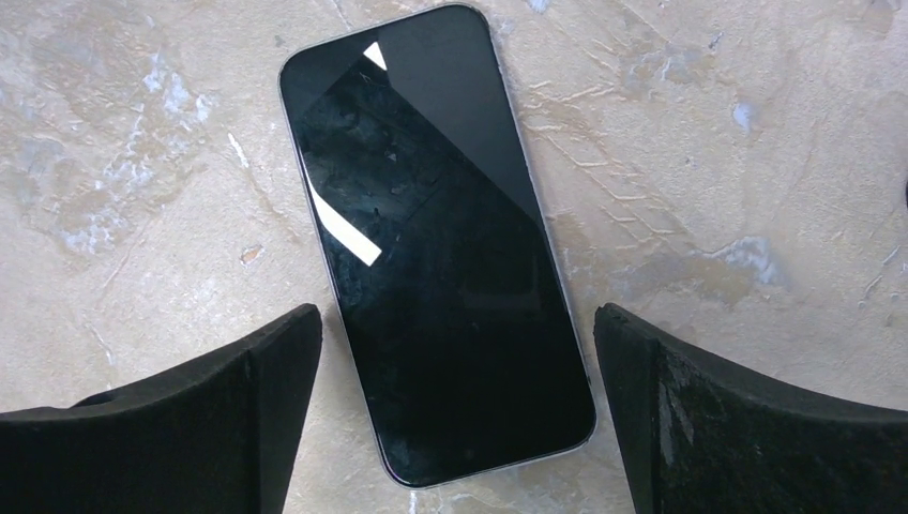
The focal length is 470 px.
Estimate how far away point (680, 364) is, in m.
0.092
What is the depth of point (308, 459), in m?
0.160
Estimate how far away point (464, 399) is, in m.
0.154
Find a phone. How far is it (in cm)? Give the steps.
Pixel: (424, 206)
Edges: (374, 28), (498, 467)
Size in pixels = √((498 - 374)² + (467 - 28)²) = 456 px
Actual size ≈ 15.1 cm
Distance = focal length × actual size / size in pixels = 470 × 15.1 / 456 = 15.6 cm
